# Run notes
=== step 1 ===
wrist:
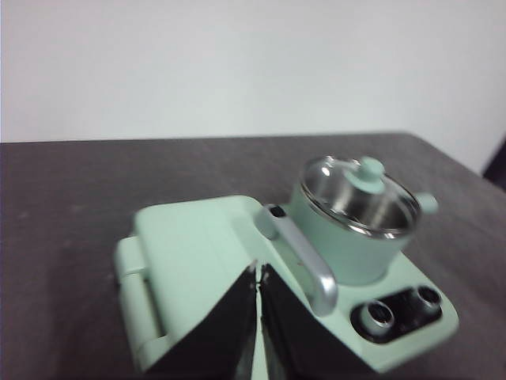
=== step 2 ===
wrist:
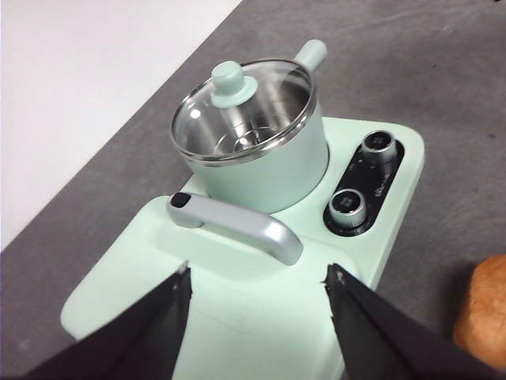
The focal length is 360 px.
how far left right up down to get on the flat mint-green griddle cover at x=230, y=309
0.024 m to the left, 0.122 m down.
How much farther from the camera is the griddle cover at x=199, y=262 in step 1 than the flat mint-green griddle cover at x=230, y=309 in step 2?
0.084 m.
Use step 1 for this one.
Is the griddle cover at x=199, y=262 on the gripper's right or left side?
Left.
